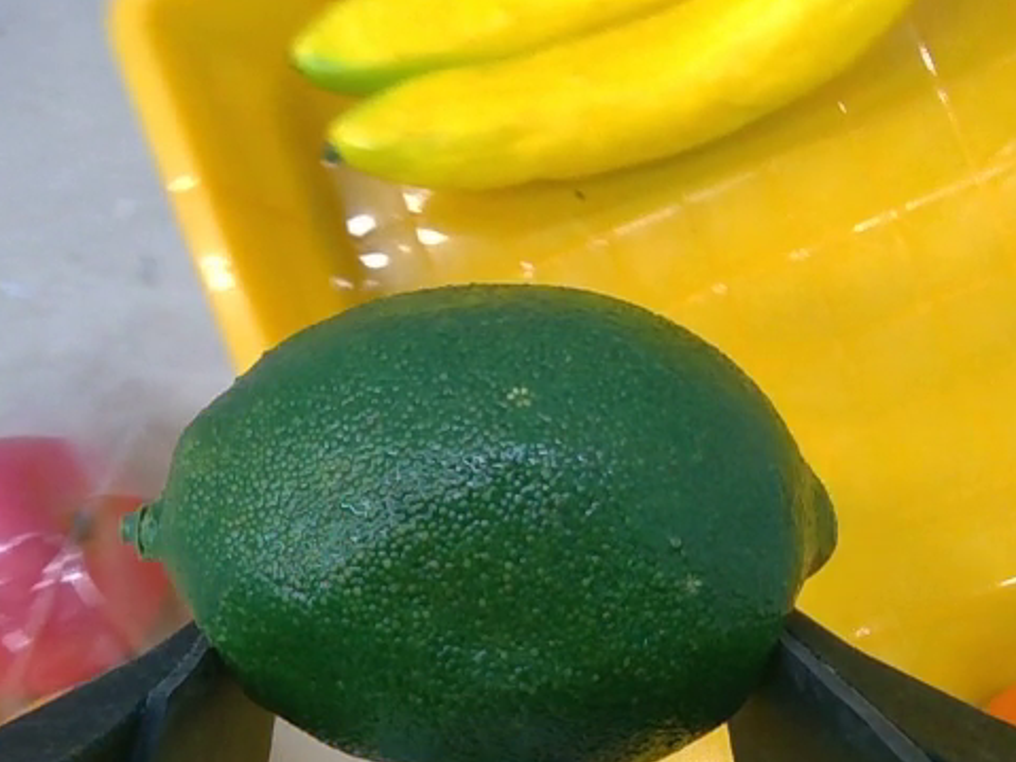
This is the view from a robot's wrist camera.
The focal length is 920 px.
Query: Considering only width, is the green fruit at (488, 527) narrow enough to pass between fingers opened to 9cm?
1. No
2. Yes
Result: 2
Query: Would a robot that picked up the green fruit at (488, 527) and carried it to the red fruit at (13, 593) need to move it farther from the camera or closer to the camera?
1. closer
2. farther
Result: 2
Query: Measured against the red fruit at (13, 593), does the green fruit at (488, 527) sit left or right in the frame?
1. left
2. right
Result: 2
